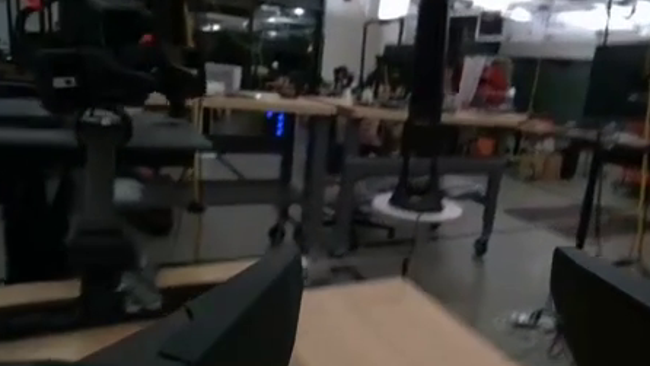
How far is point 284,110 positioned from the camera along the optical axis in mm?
2571

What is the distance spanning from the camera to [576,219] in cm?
423.8

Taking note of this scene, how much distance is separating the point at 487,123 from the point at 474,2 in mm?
3109

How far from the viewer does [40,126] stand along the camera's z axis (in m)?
1.14

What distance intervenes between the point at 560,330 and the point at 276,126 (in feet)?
6.71

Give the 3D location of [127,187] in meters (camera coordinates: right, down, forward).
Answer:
(-1.095, 0.024, 2.803)

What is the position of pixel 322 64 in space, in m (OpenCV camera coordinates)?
(-0.009, -1.320, 5.358)

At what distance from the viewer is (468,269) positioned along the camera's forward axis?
3.01 metres

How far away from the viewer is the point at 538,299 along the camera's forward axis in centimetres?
261.8

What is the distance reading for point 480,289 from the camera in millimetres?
2718

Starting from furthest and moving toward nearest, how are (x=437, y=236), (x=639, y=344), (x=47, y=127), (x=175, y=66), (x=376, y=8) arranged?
(x=376, y=8) > (x=437, y=236) > (x=47, y=127) > (x=175, y=66) > (x=639, y=344)

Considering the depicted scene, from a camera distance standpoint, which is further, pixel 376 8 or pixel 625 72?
pixel 376 8

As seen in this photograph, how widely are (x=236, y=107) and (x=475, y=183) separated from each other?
70.37 inches

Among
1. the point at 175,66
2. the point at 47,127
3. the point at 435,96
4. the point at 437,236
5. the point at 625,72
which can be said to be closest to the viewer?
the point at 175,66

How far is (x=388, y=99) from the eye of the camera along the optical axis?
3121 millimetres

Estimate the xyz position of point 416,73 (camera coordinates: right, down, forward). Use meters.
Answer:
(0.368, -0.438, 1.877)

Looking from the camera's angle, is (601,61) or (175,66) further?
(601,61)

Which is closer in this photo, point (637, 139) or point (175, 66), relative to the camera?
point (175, 66)

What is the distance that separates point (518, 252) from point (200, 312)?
142.23 inches

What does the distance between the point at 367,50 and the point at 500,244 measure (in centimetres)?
287.3

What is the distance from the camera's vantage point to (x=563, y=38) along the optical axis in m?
5.31

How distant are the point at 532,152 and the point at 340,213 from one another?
383.4 cm

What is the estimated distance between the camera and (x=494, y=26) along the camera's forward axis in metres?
5.56
